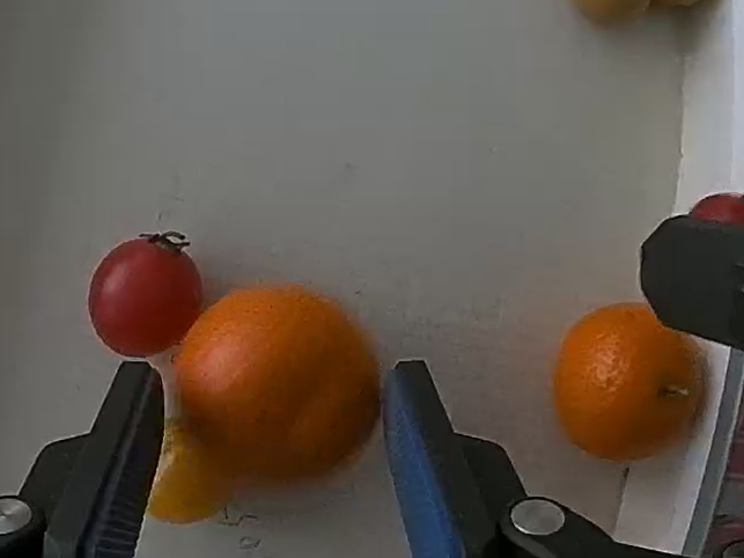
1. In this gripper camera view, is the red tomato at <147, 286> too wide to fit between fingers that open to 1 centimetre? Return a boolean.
true
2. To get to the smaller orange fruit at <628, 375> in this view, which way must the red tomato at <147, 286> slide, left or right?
right
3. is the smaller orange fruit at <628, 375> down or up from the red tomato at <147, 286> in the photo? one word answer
down
